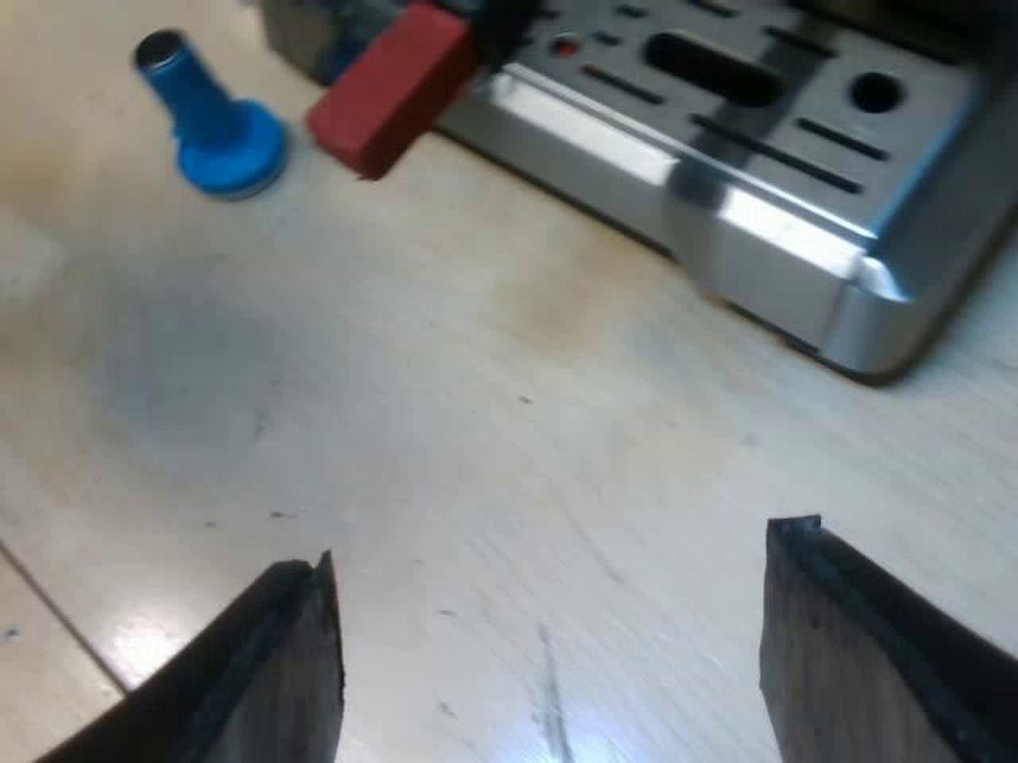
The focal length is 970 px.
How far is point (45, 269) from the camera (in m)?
0.454
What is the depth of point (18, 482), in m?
0.406
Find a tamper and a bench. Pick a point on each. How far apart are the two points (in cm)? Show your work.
Tamper: pixel (215, 120), depth ≈ 42.1 cm
Bench: pixel (477, 414), depth ≈ 37.8 cm
Gap in the image plane ≈ 17.1 cm
Depth gap = 42.1 - 37.8 = 4.3 cm
Distance = √(gap in the image plane² + depth gap²) = √(17.1² + 4.3²) = 17.6 cm
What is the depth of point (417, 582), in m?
0.353
